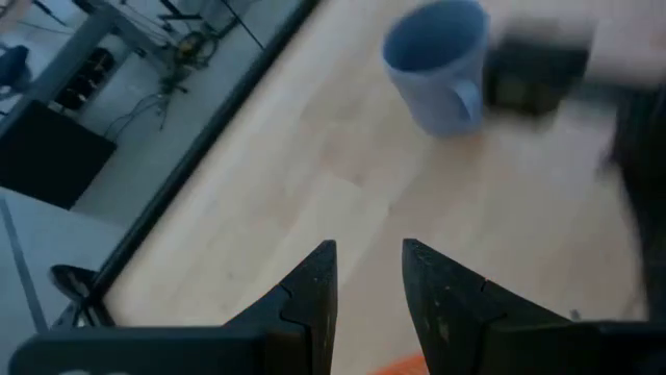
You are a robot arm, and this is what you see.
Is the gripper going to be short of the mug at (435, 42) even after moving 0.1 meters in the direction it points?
Yes.
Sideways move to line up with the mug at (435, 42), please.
Right 3.2 inches.
